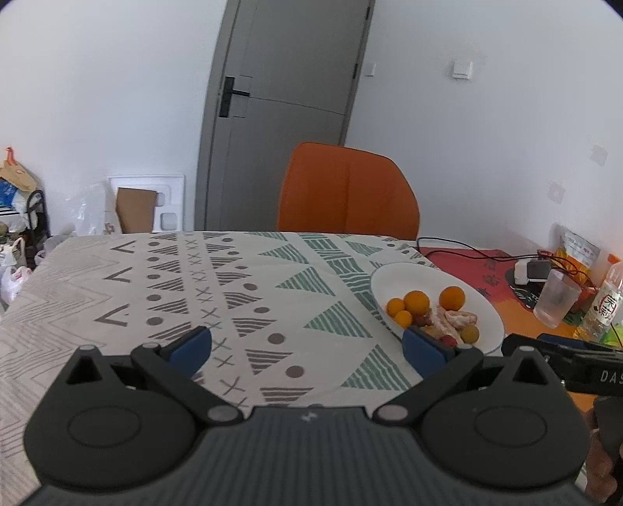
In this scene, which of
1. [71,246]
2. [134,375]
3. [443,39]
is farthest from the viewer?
[443,39]

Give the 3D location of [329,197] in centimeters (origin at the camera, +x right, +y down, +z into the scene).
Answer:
(6.0, -17.7, 80.9)

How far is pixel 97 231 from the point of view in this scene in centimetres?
119.3

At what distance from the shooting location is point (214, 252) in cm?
43.1

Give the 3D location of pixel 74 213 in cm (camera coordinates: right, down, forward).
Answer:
(-124.8, -24.4, 115.8)

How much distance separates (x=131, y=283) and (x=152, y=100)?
138.6 cm

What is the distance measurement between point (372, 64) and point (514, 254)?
134.0 cm

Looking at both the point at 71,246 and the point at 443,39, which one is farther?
the point at 443,39

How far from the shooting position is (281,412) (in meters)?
0.059

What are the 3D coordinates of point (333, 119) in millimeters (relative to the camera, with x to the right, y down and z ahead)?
(154, -866, 1642)

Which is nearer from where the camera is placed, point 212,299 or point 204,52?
point 212,299

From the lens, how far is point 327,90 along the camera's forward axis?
153.4 cm

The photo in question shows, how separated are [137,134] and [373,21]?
1.563m

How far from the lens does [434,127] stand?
3.502 feet

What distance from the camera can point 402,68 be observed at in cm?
119.3

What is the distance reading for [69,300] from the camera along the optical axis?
259 millimetres

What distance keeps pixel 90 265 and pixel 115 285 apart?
0.252 feet

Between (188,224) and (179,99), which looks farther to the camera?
(188,224)

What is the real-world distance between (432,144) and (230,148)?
1060 millimetres

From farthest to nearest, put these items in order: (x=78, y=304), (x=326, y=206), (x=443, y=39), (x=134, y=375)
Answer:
(x=443, y=39), (x=326, y=206), (x=78, y=304), (x=134, y=375)

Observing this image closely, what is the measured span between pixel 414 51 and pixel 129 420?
5.232 feet

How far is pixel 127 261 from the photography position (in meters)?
0.359

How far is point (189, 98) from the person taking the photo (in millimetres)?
1281
